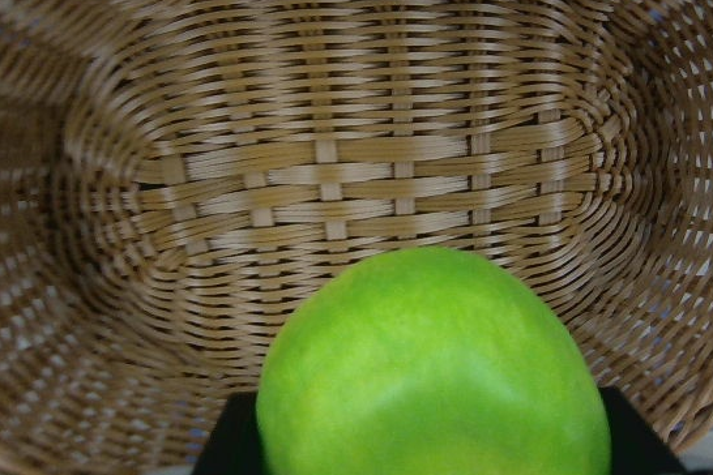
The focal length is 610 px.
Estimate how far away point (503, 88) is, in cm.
26.5
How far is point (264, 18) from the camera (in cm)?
24.6
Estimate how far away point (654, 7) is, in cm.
25.3
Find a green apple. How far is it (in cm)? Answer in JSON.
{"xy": [431, 389], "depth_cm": 12.5}
